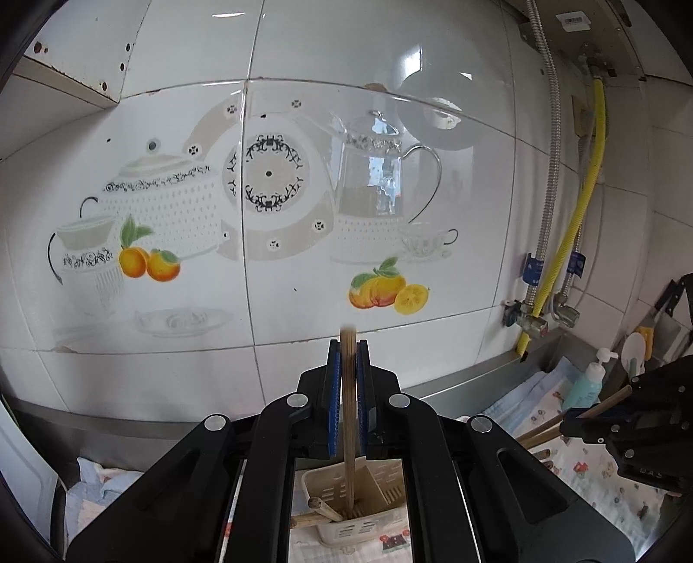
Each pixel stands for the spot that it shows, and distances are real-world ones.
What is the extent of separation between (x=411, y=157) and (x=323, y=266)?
0.138 m

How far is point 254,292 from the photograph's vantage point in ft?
0.767

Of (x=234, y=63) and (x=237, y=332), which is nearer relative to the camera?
(x=234, y=63)

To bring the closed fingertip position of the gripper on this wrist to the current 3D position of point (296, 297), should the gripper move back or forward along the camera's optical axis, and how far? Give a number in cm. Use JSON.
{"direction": "forward", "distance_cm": 12.0}

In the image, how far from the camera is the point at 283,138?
196 millimetres

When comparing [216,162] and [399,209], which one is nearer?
[216,162]

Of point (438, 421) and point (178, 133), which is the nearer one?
point (438, 421)

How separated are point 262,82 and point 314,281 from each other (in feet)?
0.625

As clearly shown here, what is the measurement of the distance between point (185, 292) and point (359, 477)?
24.9cm

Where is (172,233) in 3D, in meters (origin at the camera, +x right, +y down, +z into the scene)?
(-0.151, -0.040, 0.189)

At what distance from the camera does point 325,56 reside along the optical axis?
17.7 centimetres

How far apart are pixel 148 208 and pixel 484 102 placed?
377mm

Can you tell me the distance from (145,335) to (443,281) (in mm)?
337

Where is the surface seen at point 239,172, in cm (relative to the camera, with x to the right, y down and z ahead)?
(-9.0, -8.9, 19.4)

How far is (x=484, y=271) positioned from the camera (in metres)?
0.329

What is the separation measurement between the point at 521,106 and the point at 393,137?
0.772 feet

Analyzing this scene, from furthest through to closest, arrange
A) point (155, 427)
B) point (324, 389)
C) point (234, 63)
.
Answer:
point (155, 427), point (234, 63), point (324, 389)

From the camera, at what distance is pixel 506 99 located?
9.87 inches

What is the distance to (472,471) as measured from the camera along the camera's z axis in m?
0.052

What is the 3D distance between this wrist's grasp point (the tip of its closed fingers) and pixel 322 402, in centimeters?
5.2

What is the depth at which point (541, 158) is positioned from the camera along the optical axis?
1.000 feet

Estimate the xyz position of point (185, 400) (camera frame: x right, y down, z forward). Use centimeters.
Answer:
(-19.1, 14.0, 24.4)

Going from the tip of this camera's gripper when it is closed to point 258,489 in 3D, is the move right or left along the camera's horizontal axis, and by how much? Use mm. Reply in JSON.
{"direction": "left", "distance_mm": 20}

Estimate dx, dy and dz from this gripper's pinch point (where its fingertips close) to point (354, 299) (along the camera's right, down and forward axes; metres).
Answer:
(0.006, -0.015, 0.143)

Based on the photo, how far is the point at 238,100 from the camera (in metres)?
0.170

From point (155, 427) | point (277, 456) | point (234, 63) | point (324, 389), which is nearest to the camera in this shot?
point (277, 456)

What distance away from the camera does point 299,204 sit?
221mm
